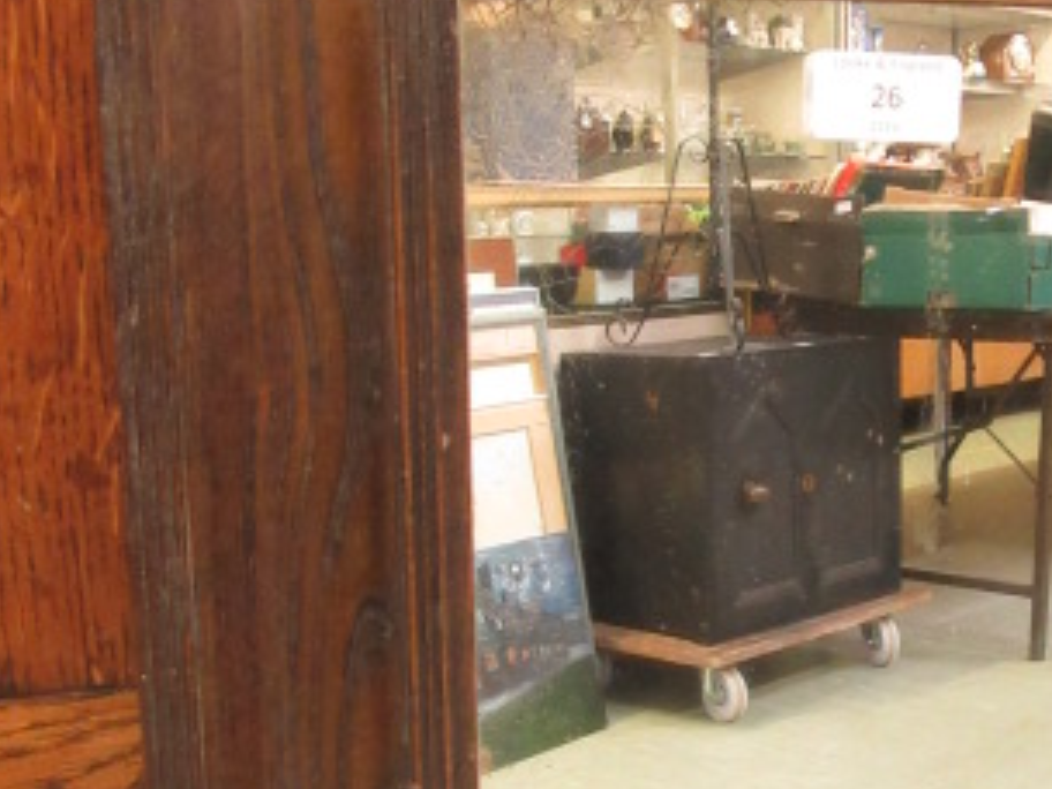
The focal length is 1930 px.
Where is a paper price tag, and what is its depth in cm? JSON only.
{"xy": [880, 98], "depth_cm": 73.3}
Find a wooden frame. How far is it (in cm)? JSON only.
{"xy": [358, 434], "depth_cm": 66.9}
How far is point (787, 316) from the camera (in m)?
0.82
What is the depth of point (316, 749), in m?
0.68
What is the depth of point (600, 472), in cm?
78.3
